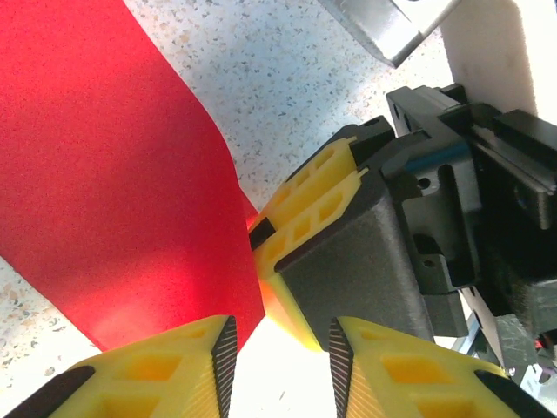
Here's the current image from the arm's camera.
Could you work out how far sideways the hand needs to shift to line up with the red sheet near (104, 174)? Reply in plain English. -> Roughly 76 mm to the left for the red sheet near (104, 174).
tcp to the red sheet near (104, 174) along the approach axis, how far
Tell me briefly. -> 64 mm or so.
